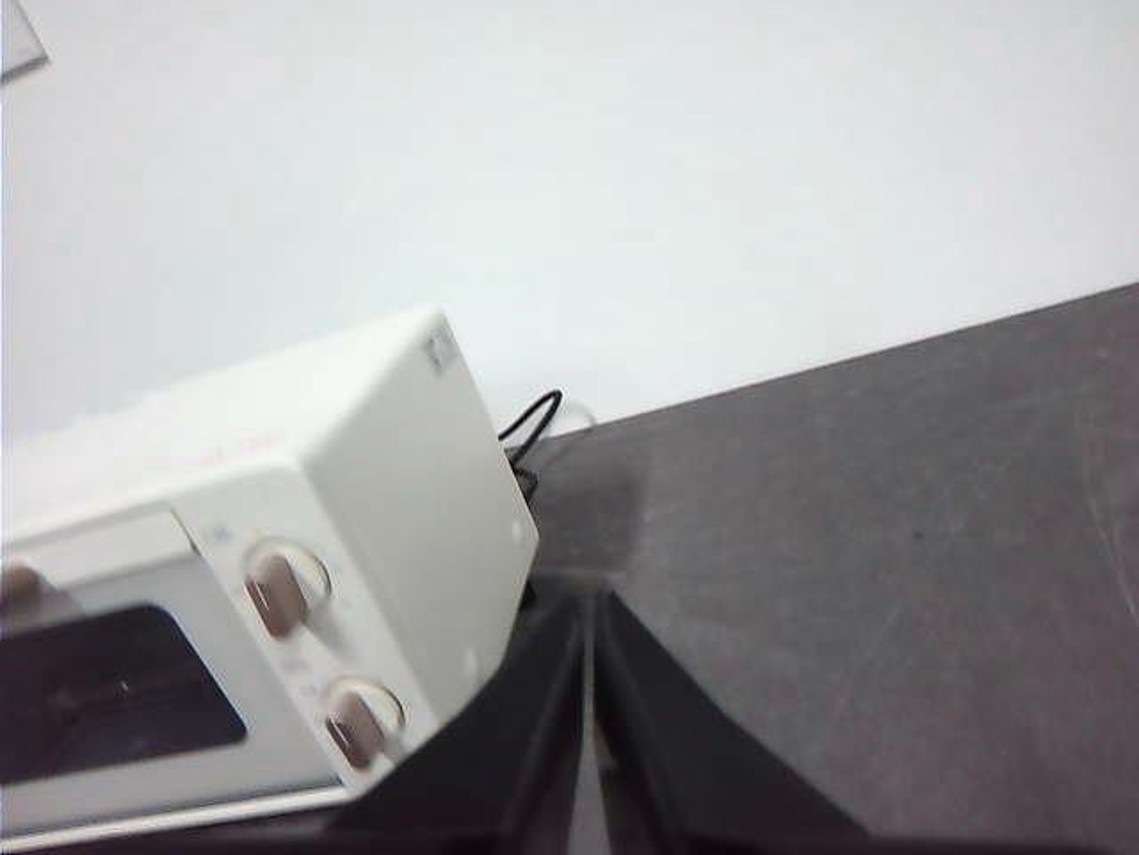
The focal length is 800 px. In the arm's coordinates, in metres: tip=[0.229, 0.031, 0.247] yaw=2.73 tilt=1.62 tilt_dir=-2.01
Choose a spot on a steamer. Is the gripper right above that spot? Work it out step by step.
Steamer: pixel (267, 590)
Spot straight below the gripper: below the picture
Error right in the picture: about -0.152 m
Error up in the picture: about 0.178 m
Picture right, in the arm's axes = (cos(yaw), sin(yaw)) = (cos(2.73), sin(2.73)) = (-0.916, 0.400)
Picture up, in the arm's axes = (-sin(yaw), cos(yaw)) = (-0.400, -0.916)
Move = error right * picture right + error up * picture up = -0.152 * (-0.916, 0.400) + 0.178 * (-0.400, -0.916) = (0.068, -0.224) m
Goal = tip + move = (0.229, 0.031) + (0.068, -0.224) = (0.297, -0.193) m
Distance to move = sqrt(0.068^2 + (-0.224)^2) = 0.234 m
Lined up (within 0.02 m)? 0.234 >= 0.02, so no
